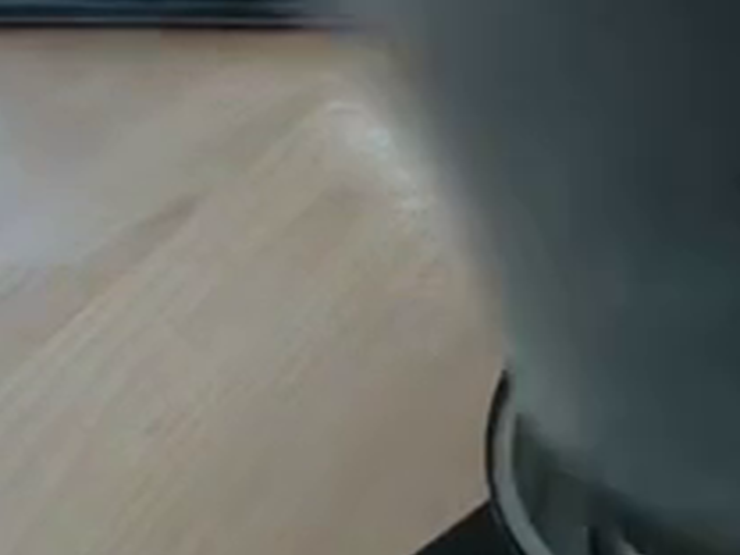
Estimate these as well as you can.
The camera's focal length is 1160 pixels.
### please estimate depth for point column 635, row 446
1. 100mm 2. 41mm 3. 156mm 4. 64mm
4.

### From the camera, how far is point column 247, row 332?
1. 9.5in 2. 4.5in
1.

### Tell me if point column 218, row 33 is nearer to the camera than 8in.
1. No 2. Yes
1.

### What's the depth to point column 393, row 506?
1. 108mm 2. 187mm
2.

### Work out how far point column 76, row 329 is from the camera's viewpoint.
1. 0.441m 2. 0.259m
2.

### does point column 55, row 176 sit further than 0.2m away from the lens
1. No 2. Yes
2.

